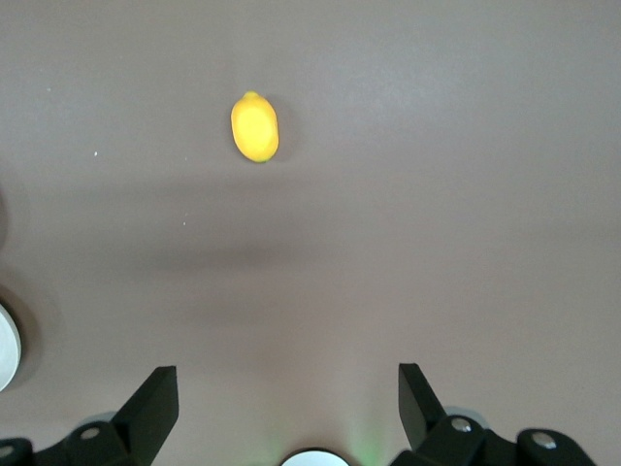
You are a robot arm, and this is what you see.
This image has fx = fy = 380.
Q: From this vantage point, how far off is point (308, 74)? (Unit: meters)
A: 0.51 m
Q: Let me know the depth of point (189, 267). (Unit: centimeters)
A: 59 cm
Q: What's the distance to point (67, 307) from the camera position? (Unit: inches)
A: 24 in
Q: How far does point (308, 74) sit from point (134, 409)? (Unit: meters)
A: 0.48 m
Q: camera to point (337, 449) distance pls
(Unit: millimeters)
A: 693 mm
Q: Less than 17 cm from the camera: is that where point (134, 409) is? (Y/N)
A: Y
